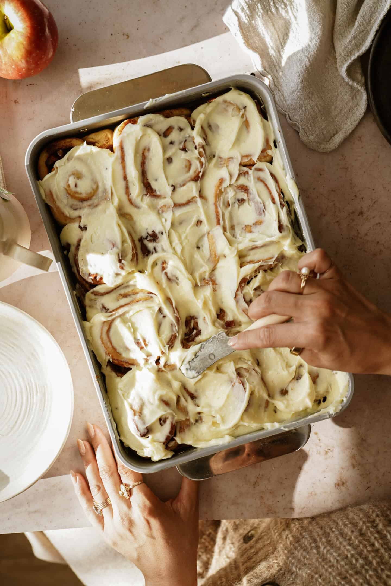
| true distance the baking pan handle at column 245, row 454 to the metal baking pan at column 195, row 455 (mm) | 94 |
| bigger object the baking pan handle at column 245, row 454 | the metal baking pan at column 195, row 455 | metal baking pan |
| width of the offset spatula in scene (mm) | 23 |
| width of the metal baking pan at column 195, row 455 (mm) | 235 |
